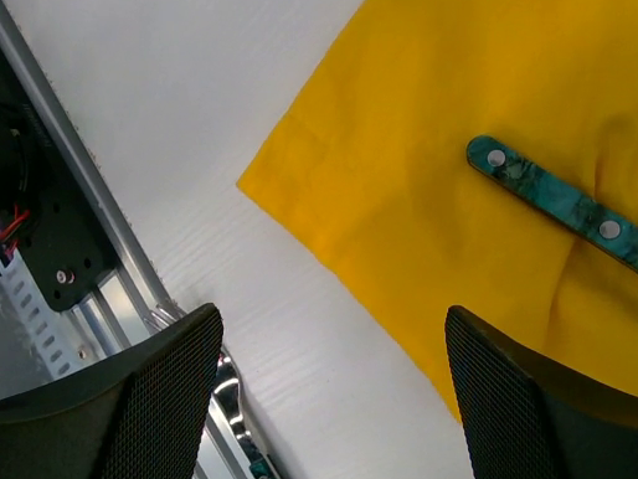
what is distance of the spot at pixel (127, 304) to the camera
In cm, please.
About 29.8 cm.
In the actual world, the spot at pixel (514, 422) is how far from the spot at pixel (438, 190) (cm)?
About 11.5 cm.
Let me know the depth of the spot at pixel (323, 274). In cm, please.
About 22.9 cm.
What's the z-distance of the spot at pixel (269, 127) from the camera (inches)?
About 9.1 in.
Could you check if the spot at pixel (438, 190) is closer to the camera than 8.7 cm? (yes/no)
No.
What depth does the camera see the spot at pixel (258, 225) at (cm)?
About 24.3 cm.
